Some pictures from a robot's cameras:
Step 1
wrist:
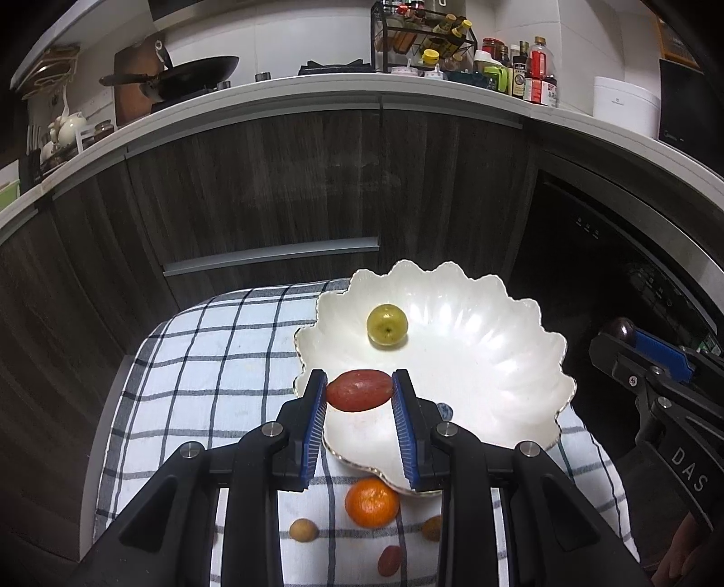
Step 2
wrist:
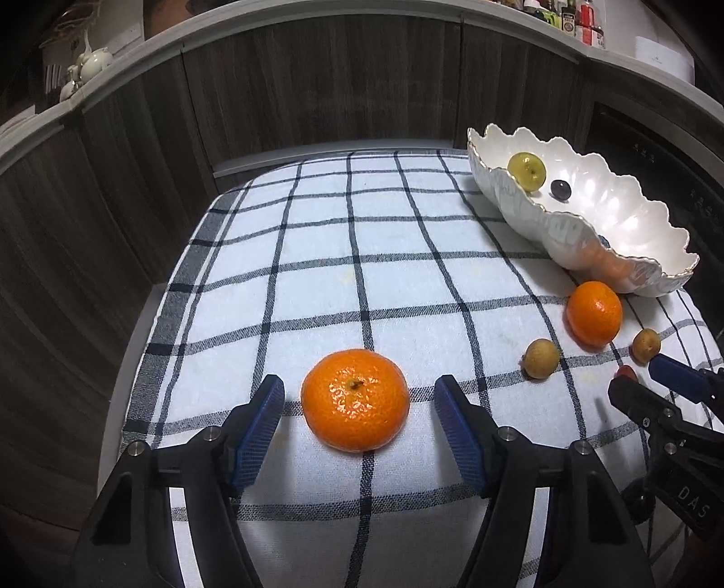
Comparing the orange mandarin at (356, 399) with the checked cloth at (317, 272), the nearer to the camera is the orange mandarin.
